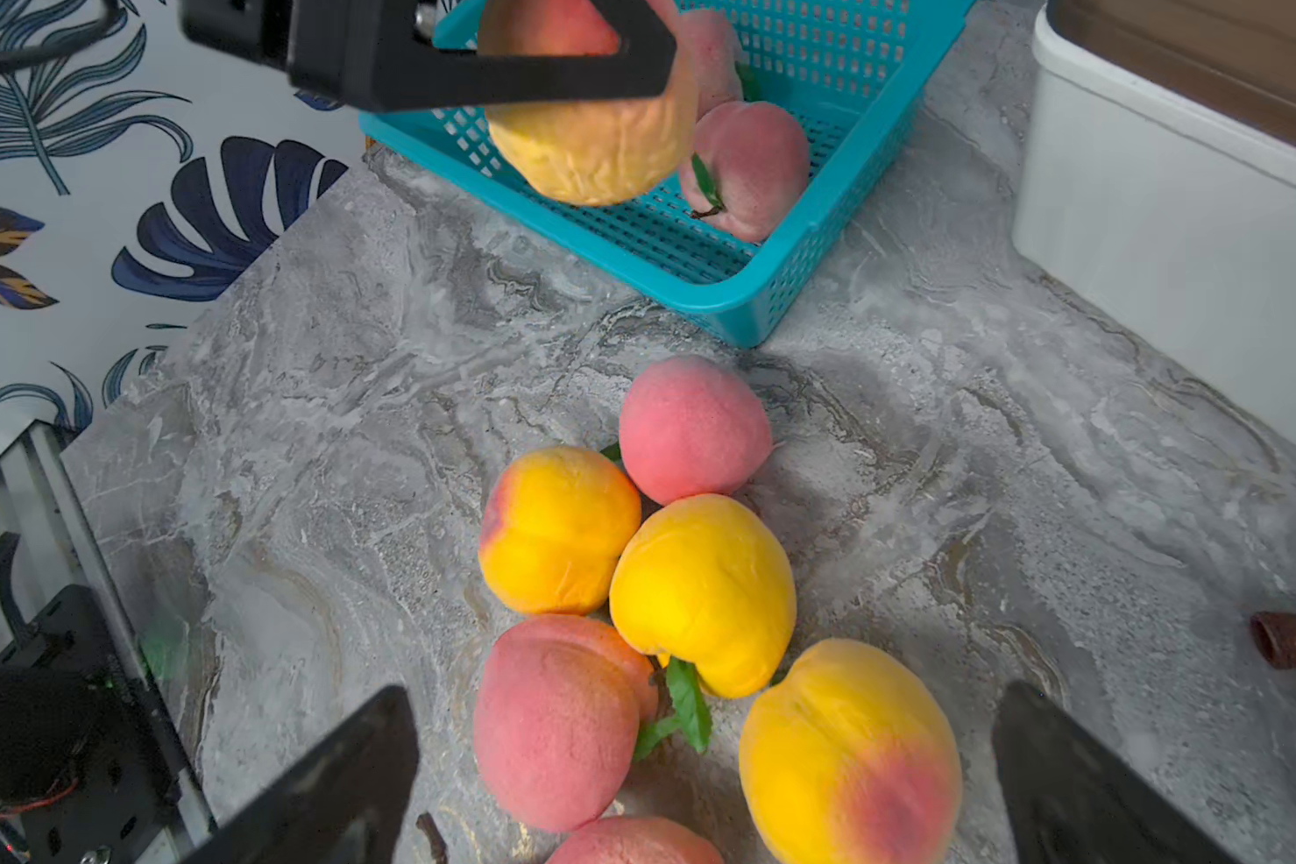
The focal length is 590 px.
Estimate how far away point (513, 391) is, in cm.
40.2
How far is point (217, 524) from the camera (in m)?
0.418
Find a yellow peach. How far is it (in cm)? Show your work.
Location: (851, 771)
Endpoints: (775, 857), (933, 699)
Span in pixels = √((933 − 775)² + (857 − 699)²) = 223 px
Physical span ≈ 7.5 cm
Distance from the camera = focal length × physical span / span in pixels = 590 × 7.5 / 223 = 19.8 cm
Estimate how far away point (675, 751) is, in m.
0.279
